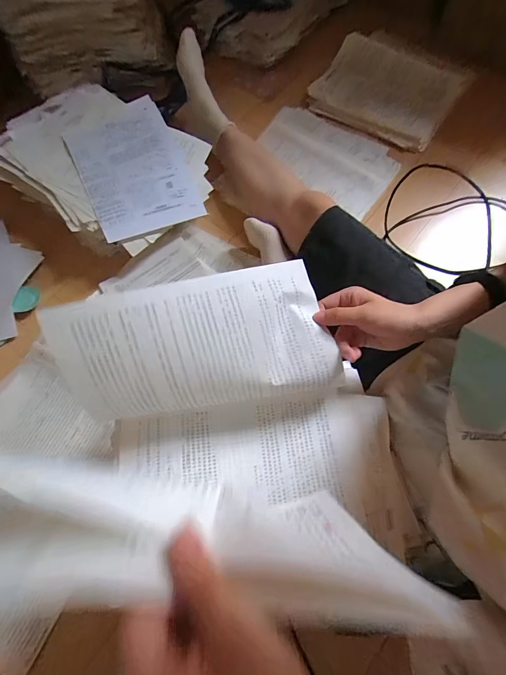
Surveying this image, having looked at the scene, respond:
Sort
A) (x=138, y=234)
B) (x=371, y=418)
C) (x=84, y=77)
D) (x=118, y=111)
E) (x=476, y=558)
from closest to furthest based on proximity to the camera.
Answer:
(x=476, y=558), (x=371, y=418), (x=138, y=234), (x=118, y=111), (x=84, y=77)

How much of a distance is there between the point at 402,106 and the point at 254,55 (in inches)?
14.83

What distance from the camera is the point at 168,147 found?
61.5 centimetres

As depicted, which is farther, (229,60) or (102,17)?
(229,60)

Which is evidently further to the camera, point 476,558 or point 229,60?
point 229,60

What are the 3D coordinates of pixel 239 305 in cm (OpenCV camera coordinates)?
(-1.4, -3.3, 32.2)

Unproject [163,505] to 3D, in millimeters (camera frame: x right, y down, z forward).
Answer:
(-47, 89, 168)

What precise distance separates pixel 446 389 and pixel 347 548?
206mm

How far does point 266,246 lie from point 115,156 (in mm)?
346

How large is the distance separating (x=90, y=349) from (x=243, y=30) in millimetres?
883

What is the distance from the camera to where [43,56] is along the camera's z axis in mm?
713

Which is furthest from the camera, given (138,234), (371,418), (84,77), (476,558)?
(84,77)

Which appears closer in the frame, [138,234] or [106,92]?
[138,234]

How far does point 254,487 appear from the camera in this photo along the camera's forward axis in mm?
362

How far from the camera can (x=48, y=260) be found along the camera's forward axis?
2.164 ft

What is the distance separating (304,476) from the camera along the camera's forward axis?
36.5 centimetres

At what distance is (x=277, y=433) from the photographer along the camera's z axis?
0.387 m

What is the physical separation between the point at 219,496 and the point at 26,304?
63.2 centimetres

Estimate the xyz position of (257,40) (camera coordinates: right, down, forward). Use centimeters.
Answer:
(1.0, -71.4, 76.4)

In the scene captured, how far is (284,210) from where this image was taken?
0.568m

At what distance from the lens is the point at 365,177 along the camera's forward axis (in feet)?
2.141

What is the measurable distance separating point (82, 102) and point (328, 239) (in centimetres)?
60.9

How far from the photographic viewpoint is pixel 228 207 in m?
0.667
